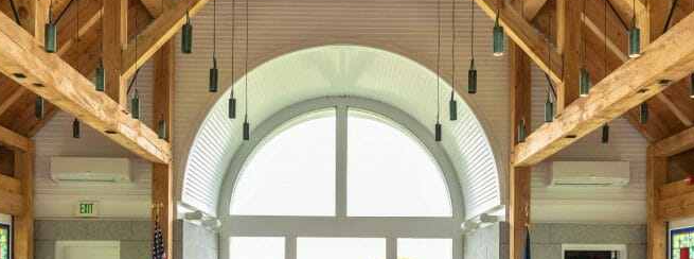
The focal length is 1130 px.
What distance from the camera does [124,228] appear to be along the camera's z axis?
43.0ft

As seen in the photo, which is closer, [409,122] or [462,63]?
[462,63]

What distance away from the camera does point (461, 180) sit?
1585cm

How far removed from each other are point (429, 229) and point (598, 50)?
455 cm

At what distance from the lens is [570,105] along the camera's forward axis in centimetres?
1004

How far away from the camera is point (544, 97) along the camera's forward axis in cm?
1306

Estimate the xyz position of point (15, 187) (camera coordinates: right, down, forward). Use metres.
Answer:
(-3.76, 0.65, 12.78)

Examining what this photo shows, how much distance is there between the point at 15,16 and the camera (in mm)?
7680

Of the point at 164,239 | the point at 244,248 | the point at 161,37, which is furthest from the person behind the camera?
the point at 244,248

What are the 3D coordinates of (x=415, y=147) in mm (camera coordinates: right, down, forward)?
(995, 252, 16291)

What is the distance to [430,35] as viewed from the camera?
13144mm

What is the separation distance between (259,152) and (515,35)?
5.98 metres

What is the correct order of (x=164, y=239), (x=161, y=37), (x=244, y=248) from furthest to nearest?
(x=244, y=248)
(x=164, y=239)
(x=161, y=37)

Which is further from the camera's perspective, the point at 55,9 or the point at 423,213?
the point at 423,213

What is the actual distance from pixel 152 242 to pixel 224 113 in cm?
205

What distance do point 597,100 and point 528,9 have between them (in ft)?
11.1

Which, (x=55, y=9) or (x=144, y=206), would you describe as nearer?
(x=55, y=9)

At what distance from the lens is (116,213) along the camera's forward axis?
13.2 metres

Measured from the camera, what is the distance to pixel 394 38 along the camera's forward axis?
13.1m

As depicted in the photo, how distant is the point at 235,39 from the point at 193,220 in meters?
2.16

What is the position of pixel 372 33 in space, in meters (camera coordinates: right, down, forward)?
(0.30, -1.12, 13.13)

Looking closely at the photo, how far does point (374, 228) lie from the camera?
15689 mm

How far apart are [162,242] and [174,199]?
0.72 metres
